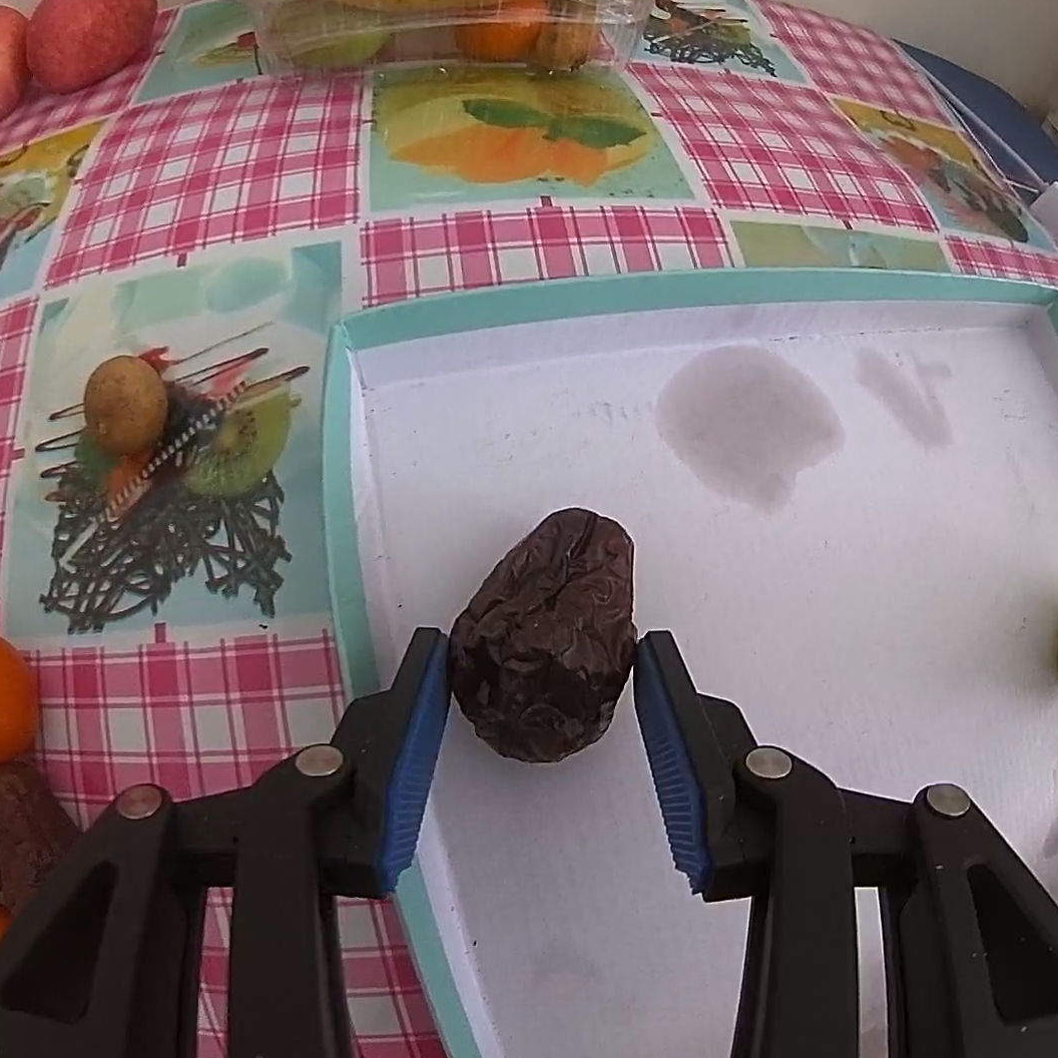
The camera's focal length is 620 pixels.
**I'm about to grab the dark wrinkled fruit seen at column 544, row 643. How wide is it?**
1.4 inches

**Checking: how far is the kiwi seen at column 249, row 440 from my camera right now?**
6.0 inches

**Give me the depth of the dark wrinkled fruit seen at column 544, row 643.**
4.2 inches

**Say how far the white tray seen at column 878, row 602 is from the kiwi seen at column 249, row 440.**
7.1 inches

**For this image, determine the depth of the white tray.**
6.0 inches

